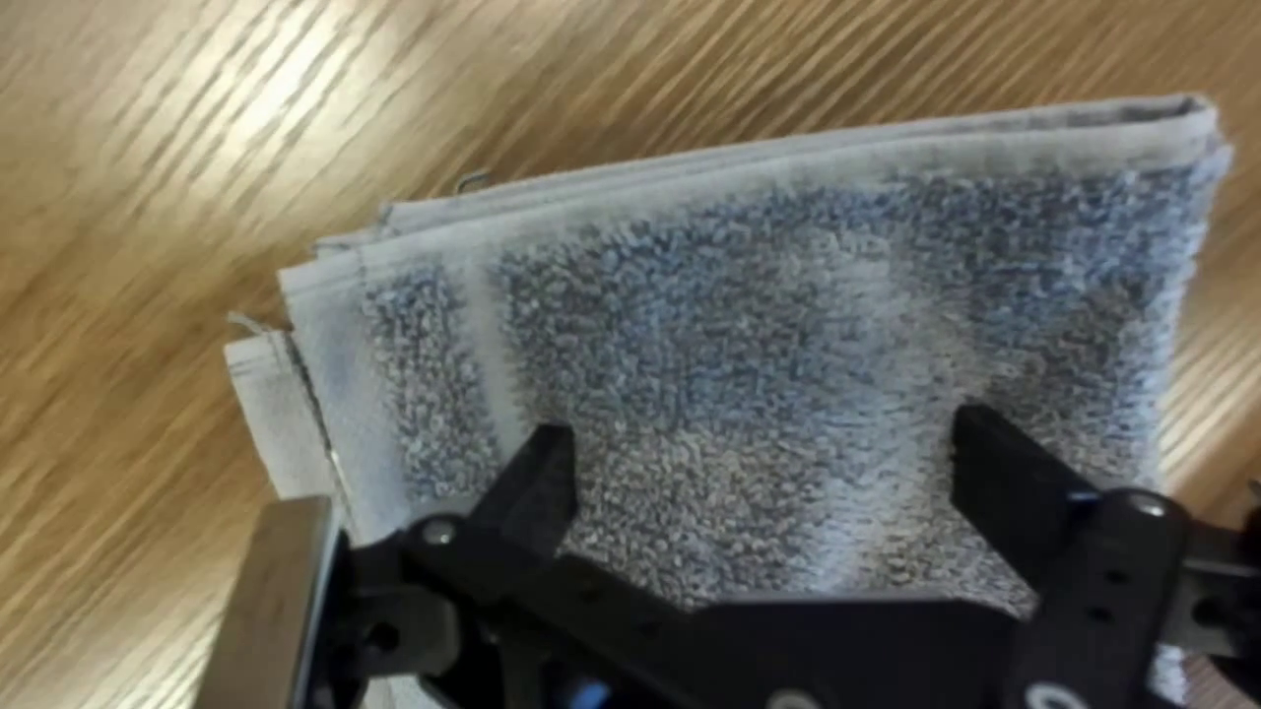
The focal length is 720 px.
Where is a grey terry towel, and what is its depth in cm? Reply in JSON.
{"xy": [710, 334], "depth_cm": 15.4}
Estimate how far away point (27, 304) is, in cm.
15.0
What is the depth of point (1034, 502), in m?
0.128
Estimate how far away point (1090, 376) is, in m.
0.154
